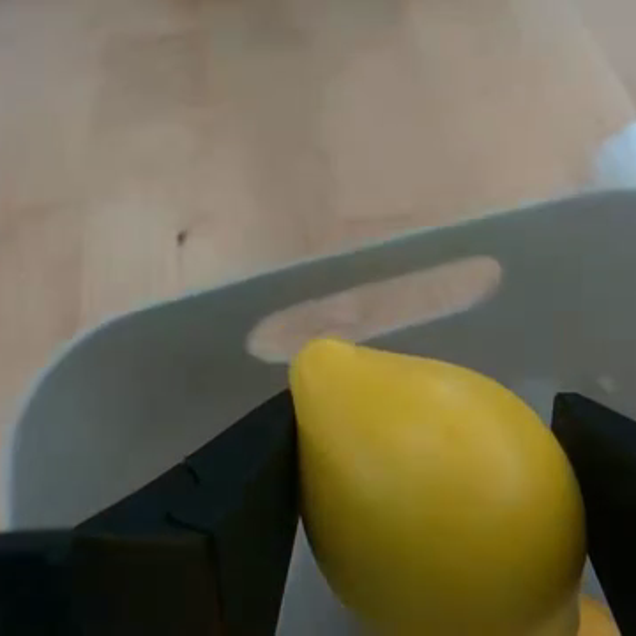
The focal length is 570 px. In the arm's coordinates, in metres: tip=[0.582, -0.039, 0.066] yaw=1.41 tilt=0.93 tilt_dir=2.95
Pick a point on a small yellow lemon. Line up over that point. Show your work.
Small yellow lemon: pixel (435, 495)
Going straight down, the gripper lands at: (440, 423)
Gap right in the picture ≈ -0.005 m
Gap up in the picture ≈ -0.021 m
Picture right, in the arm's axes = (cos(yaw), sin(yaw)) = (cos(1.41), sin(1.41)) = (0.160, 0.987)
Picture up, in the arm's axes = (-sin(yaw), cos(yaw)) = (-0.987, 0.160)
Move = gap right · picture right + gap up · picture up = -0.005 · (0.160, 0.987) + (-0.021) · (-0.987, 0.160) = (0.020, -0.008) m
New position = tip + move = (0.582, -0.039) + (0.020, -0.008) = (0.602, -0.047) m
Distance to move = √(0.020² + (-0.008)²) = 0.022 m
Lined up already (within 0.02 m)? 0.022 ≥ 0.02, so no
